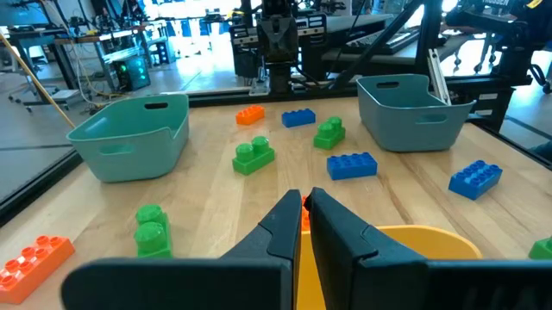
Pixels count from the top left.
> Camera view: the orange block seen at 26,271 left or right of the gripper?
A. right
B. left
B
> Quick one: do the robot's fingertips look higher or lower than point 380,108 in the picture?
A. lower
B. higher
A
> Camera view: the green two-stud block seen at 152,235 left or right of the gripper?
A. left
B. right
A
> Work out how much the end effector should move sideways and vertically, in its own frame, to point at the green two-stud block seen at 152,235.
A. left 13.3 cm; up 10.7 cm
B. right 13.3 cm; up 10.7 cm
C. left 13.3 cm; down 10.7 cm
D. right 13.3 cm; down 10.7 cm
C
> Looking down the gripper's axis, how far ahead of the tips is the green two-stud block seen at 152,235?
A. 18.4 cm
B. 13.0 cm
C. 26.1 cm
B
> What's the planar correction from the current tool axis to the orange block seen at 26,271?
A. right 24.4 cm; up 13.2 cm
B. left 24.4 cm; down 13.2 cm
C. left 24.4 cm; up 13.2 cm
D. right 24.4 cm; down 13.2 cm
B
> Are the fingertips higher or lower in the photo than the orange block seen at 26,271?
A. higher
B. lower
A
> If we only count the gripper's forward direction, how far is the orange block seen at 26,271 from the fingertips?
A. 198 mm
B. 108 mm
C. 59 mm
B
